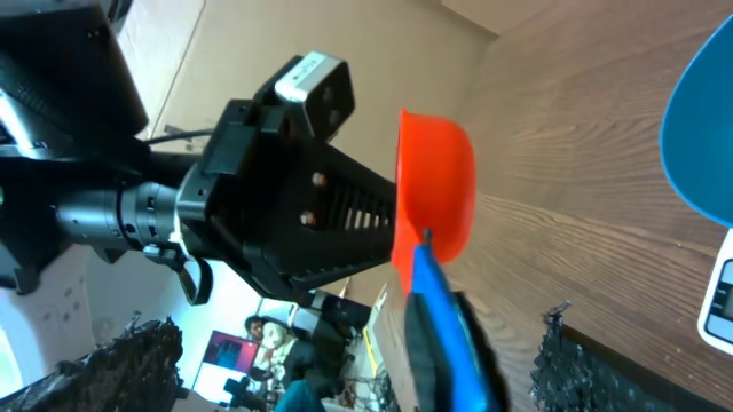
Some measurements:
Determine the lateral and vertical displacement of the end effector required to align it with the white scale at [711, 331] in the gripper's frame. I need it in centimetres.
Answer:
24.4 to the right and 11.8 down
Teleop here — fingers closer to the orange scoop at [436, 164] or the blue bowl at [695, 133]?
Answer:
orange scoop
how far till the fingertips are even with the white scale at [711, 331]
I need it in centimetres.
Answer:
12.9
